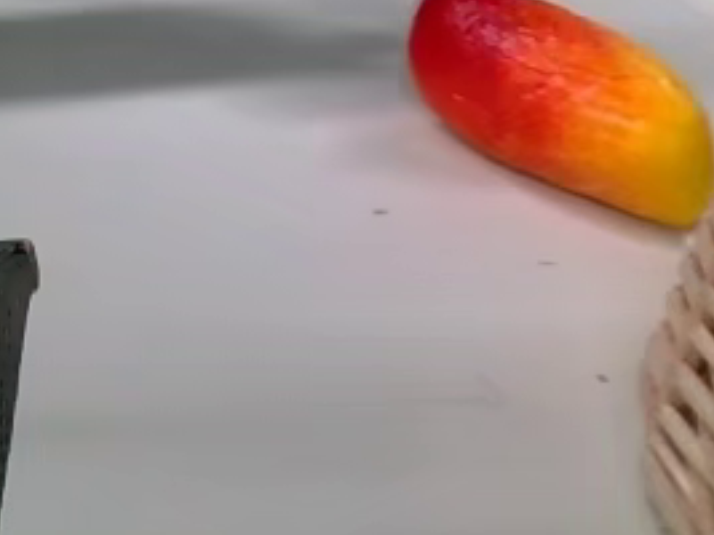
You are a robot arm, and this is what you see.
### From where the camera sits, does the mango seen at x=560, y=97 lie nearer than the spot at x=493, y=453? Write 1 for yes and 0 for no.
0

